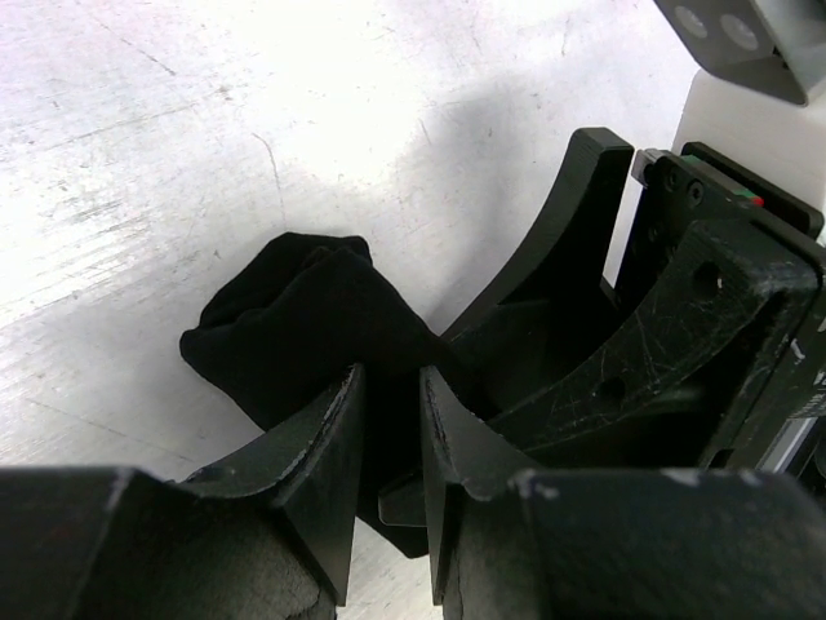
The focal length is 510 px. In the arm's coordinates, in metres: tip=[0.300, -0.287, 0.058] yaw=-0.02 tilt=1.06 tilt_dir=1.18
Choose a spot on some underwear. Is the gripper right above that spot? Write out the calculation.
Underwear: at (291, 330)
Going straight down, the gripper lands at: (388, 373)
Offset right in the picture ~ -0.027 m
Offset up in the picture ~ 0.012 m
Picture right, in the arm's axes = (cos(yaw), sin(yaw)) = (cos(-0.02), sin(-0.02)) = (1.000, -0.020)
Picture up, in the arm's axes = (-sin(yaw), cos(yaw)) = (0.020, 1.000)
Move = offset right * picture right + offset up * picture up = -0.027 * (1.000, -0.020) + 0.012 * (0.020, 1.000) = (-0.027, 0.013) m
Goal = tip + move = (0.300, -0.287) + (-0.027, 0.013) = (0.273, -0.274) m
Length of the move = sqrt((-0.027)**2 + 0.013**2) = 0.030 m
Lined up (within 0.02 m)? 0.030 >= 0.02, so no
